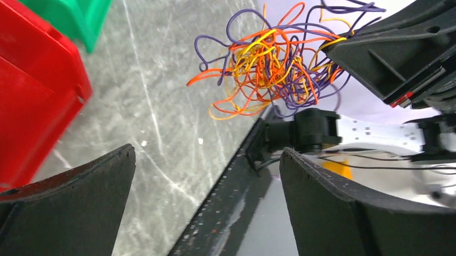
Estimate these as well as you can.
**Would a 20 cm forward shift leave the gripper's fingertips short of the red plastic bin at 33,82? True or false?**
false

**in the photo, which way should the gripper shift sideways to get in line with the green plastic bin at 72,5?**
left

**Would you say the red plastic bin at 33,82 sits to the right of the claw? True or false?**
false

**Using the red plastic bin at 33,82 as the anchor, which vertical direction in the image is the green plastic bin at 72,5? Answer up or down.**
up

